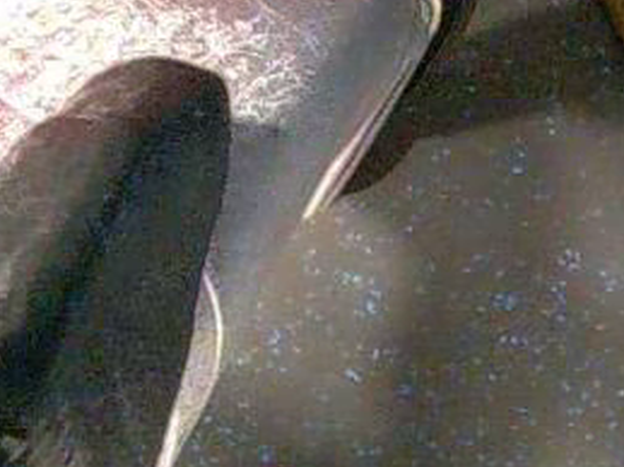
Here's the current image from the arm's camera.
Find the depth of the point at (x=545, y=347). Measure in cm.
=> The camera is 66.9 centimetres from the point at (x=545, y=347).
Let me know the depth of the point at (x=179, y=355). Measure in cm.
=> Depth: 9.6 centimetres.
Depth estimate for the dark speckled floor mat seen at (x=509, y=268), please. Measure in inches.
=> Its depth is about 26.0 inches.
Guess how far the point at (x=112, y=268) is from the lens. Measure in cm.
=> Depth: 7.2 centimetres.
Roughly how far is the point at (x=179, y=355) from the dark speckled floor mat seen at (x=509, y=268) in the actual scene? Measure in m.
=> Approximately 0.584 metres.
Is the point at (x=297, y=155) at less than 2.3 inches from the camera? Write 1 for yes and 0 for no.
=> 0
